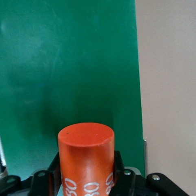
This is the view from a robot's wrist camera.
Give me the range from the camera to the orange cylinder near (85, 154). 0.110 meters
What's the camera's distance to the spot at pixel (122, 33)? 0.162 meters
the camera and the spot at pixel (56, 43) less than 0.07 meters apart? no
